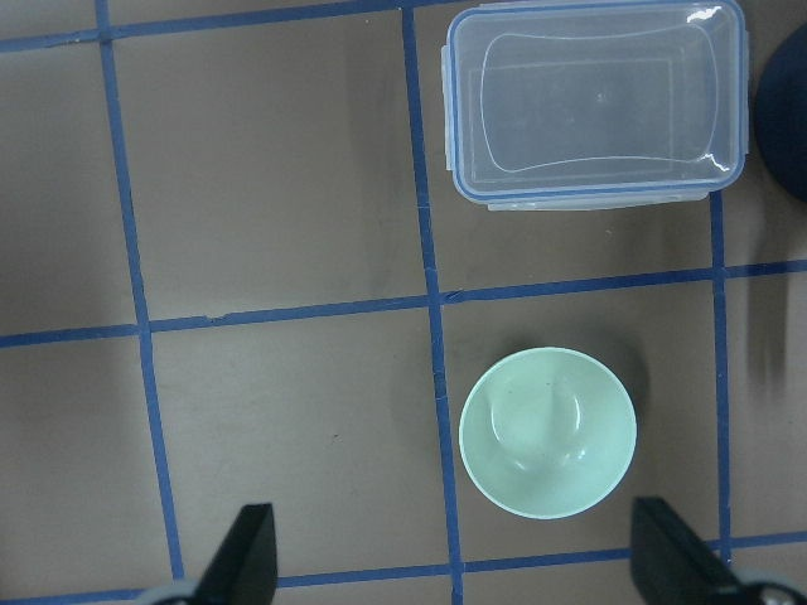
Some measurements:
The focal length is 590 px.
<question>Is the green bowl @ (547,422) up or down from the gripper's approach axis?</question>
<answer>Down</answer>
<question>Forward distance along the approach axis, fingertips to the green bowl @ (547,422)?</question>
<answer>Around 33 cm</answer>
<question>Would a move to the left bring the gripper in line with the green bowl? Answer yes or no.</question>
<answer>No</answer>
